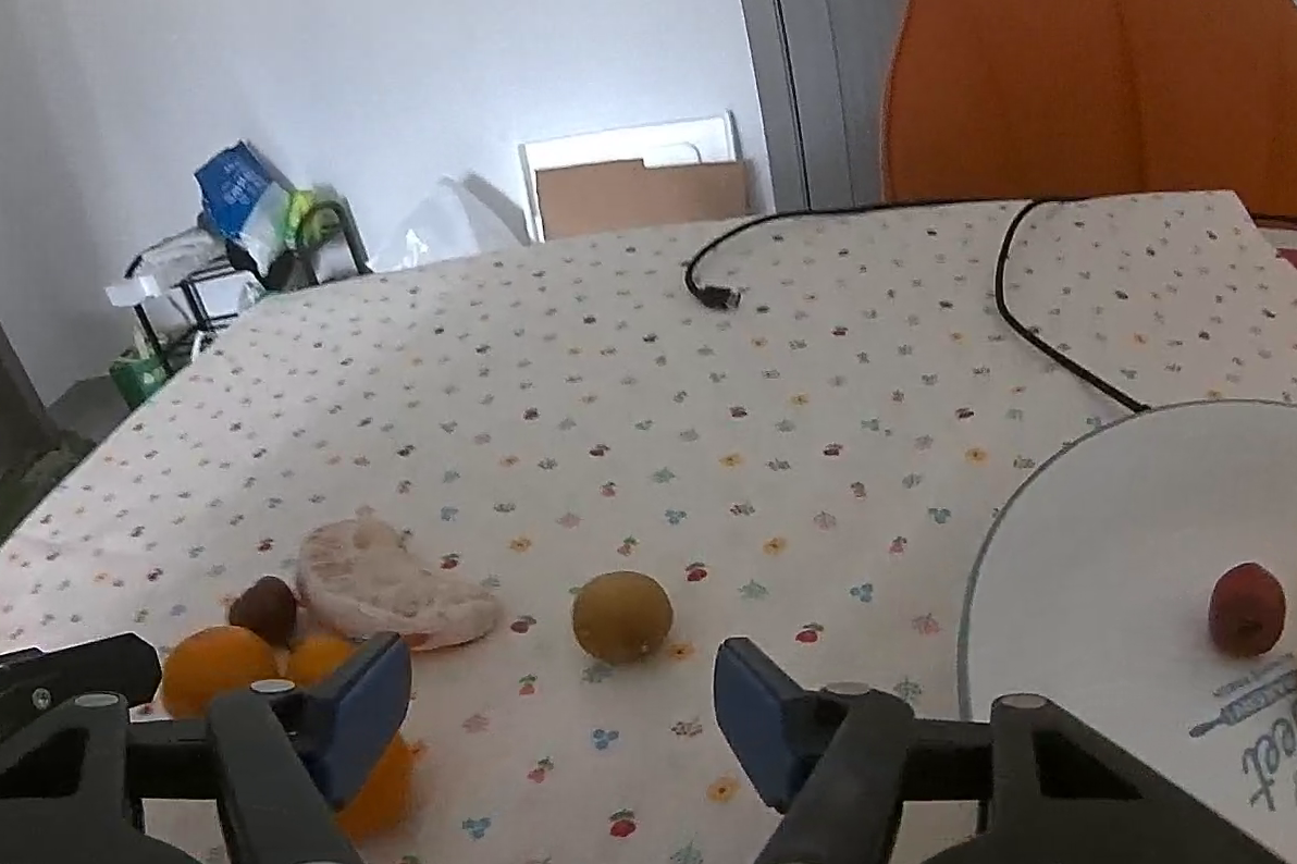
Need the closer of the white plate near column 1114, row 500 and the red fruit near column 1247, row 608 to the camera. red fruit
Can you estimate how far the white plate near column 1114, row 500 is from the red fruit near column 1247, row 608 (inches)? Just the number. 2.0
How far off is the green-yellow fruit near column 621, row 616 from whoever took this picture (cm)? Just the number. 22.0
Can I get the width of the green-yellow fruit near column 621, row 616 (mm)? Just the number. 28
